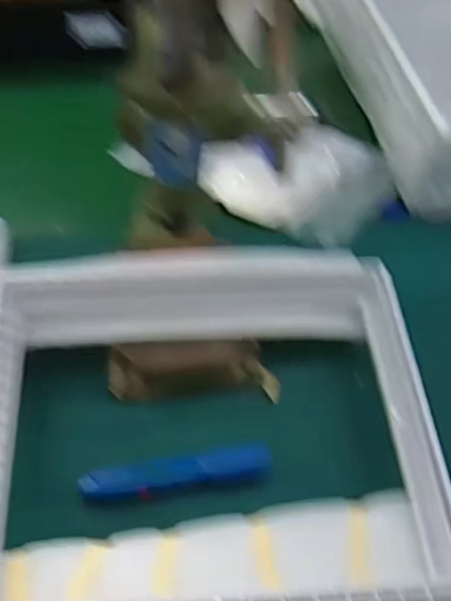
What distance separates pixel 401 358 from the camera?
1.582ft

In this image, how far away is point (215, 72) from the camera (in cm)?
39.2

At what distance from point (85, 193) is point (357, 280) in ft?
1.51

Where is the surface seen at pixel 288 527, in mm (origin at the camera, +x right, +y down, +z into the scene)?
(44, 156, 428)

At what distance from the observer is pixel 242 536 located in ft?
1.39

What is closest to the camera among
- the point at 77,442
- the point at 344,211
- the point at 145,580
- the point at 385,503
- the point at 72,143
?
the point at 145,580

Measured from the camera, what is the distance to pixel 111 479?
1.537ft

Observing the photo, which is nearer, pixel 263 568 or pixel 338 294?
pixel 263 568

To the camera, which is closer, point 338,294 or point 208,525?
point 208,525

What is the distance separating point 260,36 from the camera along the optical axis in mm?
450

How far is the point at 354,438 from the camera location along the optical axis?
1.600 ft

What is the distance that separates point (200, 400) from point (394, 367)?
15.6 centimetres

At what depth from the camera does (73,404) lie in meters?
0.52

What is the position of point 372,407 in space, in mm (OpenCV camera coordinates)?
(115, 84, 498)

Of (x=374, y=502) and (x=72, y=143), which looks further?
(x=72, y=143)

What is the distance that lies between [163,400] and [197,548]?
14.0cm

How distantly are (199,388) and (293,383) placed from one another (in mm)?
80

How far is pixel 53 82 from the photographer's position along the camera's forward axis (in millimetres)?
802

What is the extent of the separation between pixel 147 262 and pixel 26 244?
0.35 metres

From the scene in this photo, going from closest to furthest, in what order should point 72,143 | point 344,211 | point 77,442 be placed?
point 77,442 → point 344,211 → point 72,143

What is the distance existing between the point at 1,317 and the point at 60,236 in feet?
1.24

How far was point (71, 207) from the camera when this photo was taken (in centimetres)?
85.6

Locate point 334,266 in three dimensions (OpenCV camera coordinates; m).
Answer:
(0.091, -0.028, 0.546)
